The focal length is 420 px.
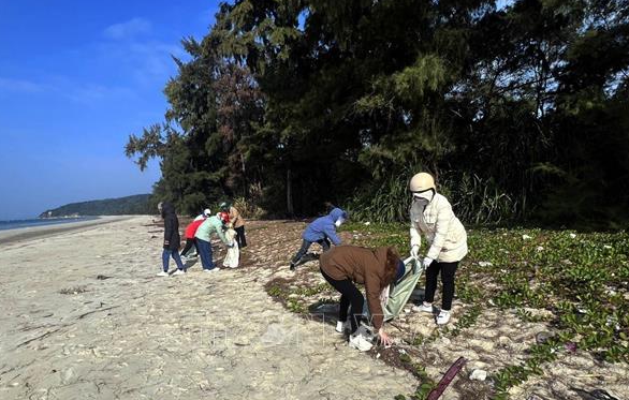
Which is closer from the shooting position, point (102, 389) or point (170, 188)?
point (102, 389)

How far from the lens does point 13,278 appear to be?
455 inches

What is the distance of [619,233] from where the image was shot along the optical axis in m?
8.78

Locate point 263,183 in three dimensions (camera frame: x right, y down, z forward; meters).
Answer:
(-4.00, -1.26, 33.06)

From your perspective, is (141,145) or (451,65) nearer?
(451,65)

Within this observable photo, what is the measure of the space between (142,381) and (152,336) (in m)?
1.46

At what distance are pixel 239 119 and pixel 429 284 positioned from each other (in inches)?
1033

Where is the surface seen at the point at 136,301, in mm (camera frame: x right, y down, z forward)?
(-3377, 1938, 8024)

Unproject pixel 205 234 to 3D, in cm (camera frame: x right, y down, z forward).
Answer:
(-277, 87, 1071)

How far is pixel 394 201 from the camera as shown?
51.4 ft

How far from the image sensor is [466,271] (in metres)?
7.46

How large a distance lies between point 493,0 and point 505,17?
0.77m

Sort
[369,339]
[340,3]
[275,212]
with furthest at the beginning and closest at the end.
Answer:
[275,212]
[340,3]
[369,339]

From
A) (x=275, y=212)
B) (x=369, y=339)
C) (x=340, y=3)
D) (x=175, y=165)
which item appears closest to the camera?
(x=369, y=339)

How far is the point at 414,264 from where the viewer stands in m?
5.60

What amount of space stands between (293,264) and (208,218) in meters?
2.82

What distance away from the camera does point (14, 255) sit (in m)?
17.4

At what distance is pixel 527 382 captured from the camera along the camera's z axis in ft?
13.2

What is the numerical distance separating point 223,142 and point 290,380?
31.1 meters

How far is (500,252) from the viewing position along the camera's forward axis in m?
8.20

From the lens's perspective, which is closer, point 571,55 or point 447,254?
point 447,254

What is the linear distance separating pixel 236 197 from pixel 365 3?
24.2 m

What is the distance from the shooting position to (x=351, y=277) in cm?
493
